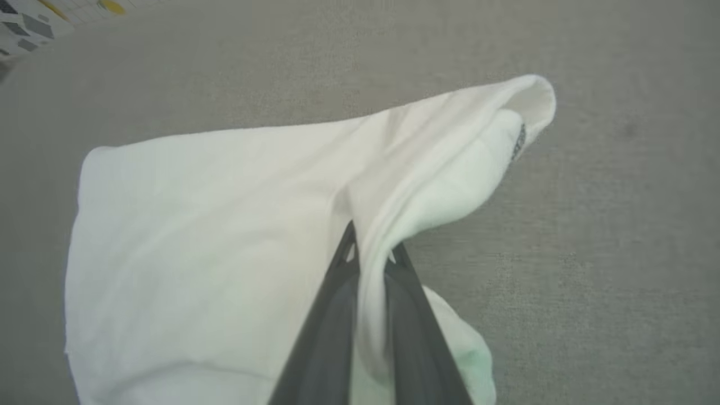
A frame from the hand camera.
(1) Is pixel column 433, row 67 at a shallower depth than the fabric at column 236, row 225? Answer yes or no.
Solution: No
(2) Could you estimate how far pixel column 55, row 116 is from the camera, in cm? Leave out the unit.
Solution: 31.9
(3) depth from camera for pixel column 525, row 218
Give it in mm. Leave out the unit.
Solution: 179
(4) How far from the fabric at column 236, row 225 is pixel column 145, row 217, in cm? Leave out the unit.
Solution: 8.3
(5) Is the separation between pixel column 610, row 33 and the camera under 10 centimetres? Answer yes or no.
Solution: No
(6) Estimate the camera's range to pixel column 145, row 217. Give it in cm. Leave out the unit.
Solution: 21.8
